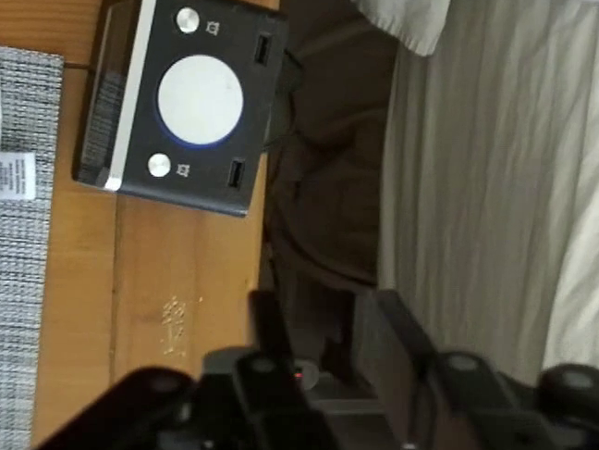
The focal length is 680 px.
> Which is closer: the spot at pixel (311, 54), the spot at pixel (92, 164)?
the spot at pixel (92, 164)
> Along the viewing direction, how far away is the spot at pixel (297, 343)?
approx. 106.3 cm
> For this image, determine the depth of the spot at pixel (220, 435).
approx. 11.8 cm
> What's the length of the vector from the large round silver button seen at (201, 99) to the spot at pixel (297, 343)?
approx. 79.6 cm
